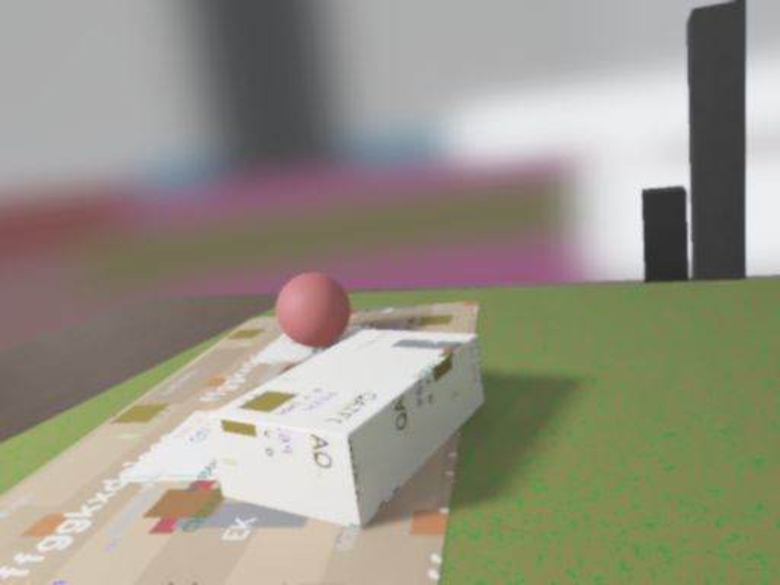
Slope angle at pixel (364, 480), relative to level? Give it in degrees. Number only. 90
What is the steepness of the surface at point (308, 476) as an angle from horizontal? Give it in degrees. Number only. 90
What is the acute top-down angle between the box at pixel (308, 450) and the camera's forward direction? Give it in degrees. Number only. 32
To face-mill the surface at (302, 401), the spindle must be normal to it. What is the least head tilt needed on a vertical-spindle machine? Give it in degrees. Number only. 0
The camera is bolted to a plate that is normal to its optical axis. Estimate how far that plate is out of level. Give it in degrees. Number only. 78
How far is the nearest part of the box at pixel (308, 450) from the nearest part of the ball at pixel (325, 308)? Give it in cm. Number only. 10.5
